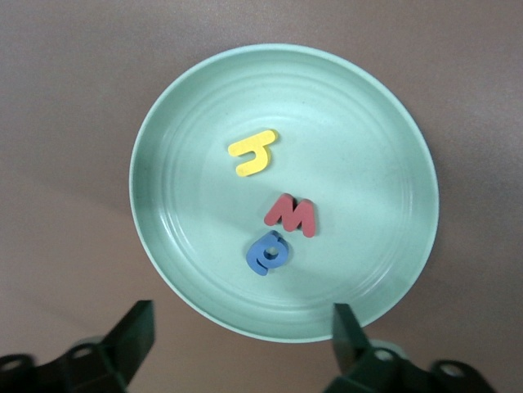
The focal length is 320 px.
Side to side, the width of the pale mint-green ridged plastic plate seen at [351, 153] is about 196 mm.
Relative to the camera, the pale mint-green ridged plastic plate seen at [351, 153] sits at a depth of 201 mm.
